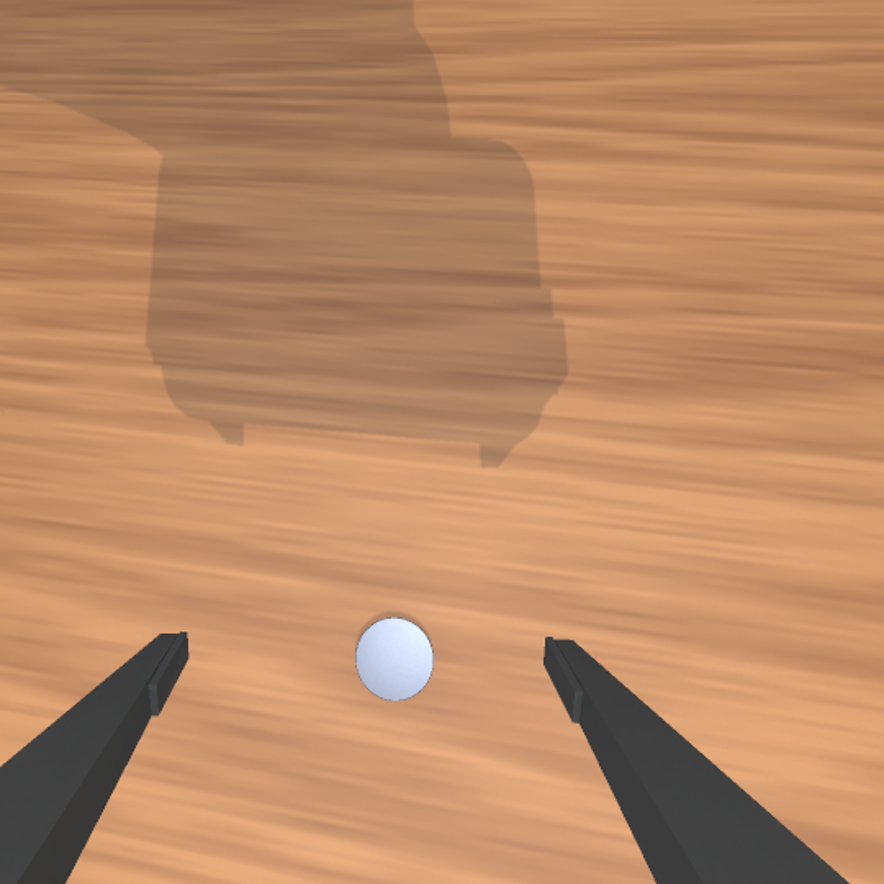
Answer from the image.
**What distance is the coin from the robot's fingertips (m)?**
~0.054 metres

**TCP to the spot at (843, 274), side/vertical/depth components (m)?**
right by 0.144 metres, up by 0.073 metres, forward by 0.086 metres

**Along the approach direction, how far must the gripper still advance to reach the spot at (624, 593) (m)?**
~0.048 metres

**Determine the displacement, expressed in the gripper frame, that brings the fingertips to the spot at (292, 264). Report lengths in m.**
left by 0.026 metres, up by 0.078 metres, forward by 0.108 metres

**How far laterally do the gripper fingers have to travel to be aligned with the spot at (624, 593) (m)?**
right by 0.070 metres

